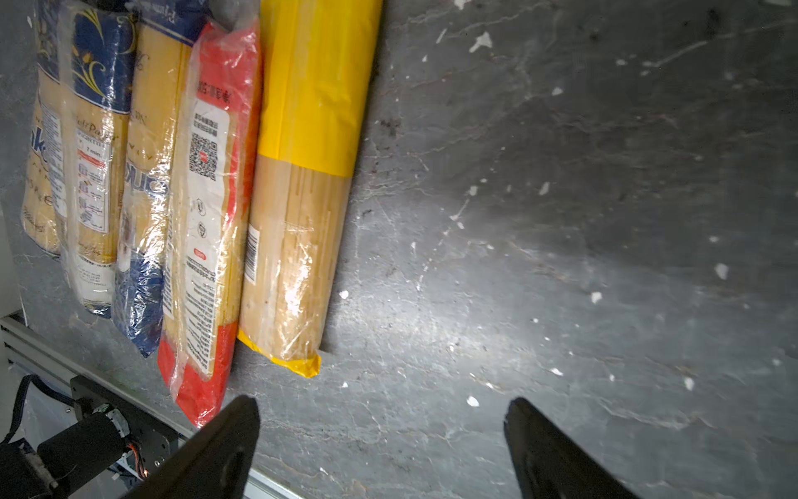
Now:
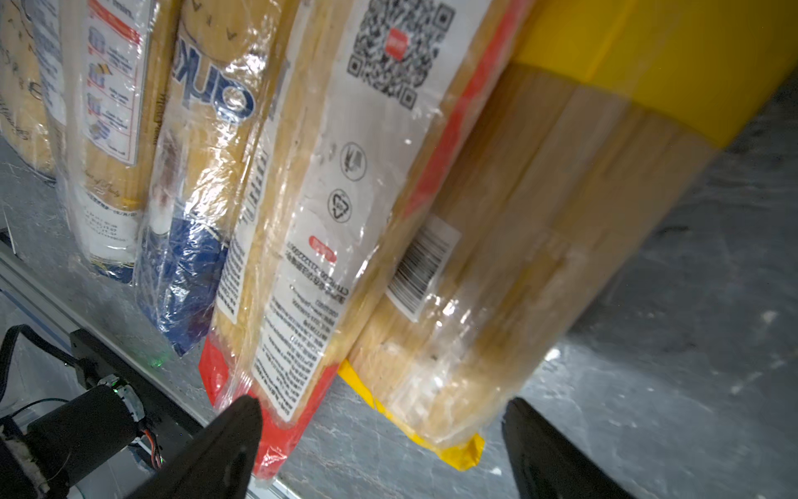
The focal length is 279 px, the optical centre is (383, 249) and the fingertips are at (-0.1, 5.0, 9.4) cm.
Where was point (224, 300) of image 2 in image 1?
[166, 306]
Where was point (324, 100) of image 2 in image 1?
[186, 182]
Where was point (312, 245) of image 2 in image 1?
[195, 253]
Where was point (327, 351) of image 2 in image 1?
[216, 314]
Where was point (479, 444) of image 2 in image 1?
[318, 360]
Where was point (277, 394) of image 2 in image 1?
[199, 357]
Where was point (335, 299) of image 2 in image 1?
[210, 280]
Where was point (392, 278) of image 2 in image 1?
[243, 265]
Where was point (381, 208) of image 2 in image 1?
[217, 226]
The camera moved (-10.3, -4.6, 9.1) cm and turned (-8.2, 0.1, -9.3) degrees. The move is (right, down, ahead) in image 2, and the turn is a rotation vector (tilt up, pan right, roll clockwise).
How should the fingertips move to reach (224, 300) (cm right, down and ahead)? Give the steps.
In image 1: (166, 306)
Lens distortion: small
Without the rotation = (166, 306) rotated by (8.2, -0.1, 9.3) degrees = (164, 230)
Parallax in y = 230 - 300 = -70 px
Pixels from centre = 230 - 249 = -19 px
Depth = (focal length * move down - pixels from centre * move ahead) / parallax = (279 * (-4.6) - (-19) * 9.1) / (-70) = (-1283.4 - (-172.9)) / (-70) = -1110.5 / (-70) = 15.9 cm
Right of the camera: about -9.0 cm
Down from the camera: about 2.7 cm
From the fingertips = (right, down, depth) - fingertips = (-9.0, 2.7, 15.9) - (-0.1, 5.0, 9.4) = (-8.9, -2.3, 6.5) cm
If I closed now, would that point be between the fingertips? no
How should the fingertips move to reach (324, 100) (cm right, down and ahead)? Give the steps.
In image 1: (186, 182)
Lens distortion: small
Without the rotation = (186, 182) rotated by (8.2, -0.1, 9.3) degrees = (192, 104)
Parallax in x = 192 - 324 = -132 px
Pixels from centre = 192 - 383 = -191 px
Depth = (focal length * move right - pixels from centre * move ahead) / parallax = (279 * (-10.3) - (-191) * 9.1) / (-132) = (-2873.7 - (-1738.1)) / (-132) = -1135.6 / (-132) = 8.6 cm
Right of the camera: about -1.8 cm
Down from the camera: about -4.3 cm
From the fingertips = (right, down, depth) - fingertips = (-1.8, -4.3, 8.6) - (-0.1, 5.0, 9.4) = (-1.7, -9.3, -0.8) cm
If I closed now, would that point be between the fingertips? no
